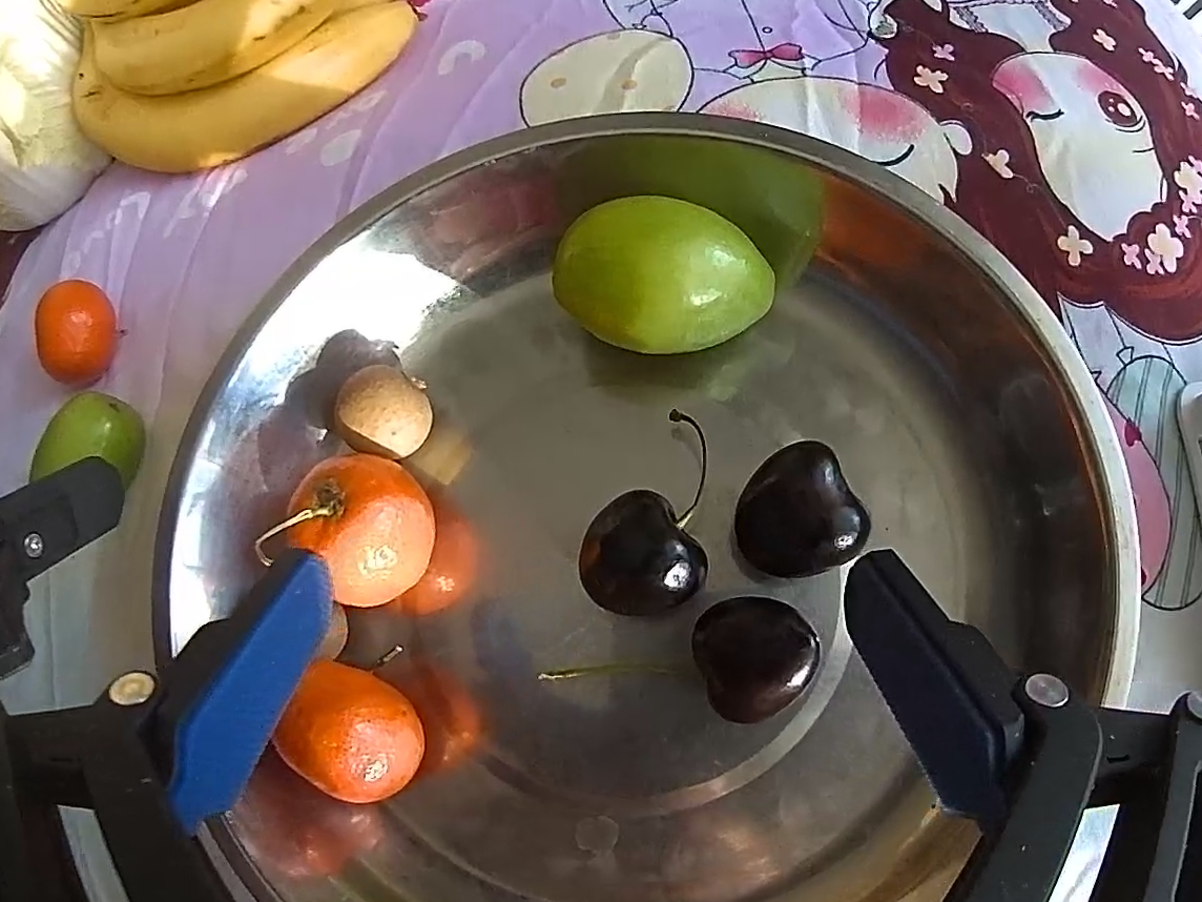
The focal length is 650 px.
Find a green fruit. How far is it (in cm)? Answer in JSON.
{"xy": [663, 274], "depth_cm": 14.6}
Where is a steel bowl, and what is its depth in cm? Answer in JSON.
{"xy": [1097, 467], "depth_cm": 10.7}
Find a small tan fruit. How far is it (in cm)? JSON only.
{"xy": [382, 411], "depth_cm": 15.3}
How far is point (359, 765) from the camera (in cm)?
11.4
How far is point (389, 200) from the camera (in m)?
0.167
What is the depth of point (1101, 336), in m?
0.143
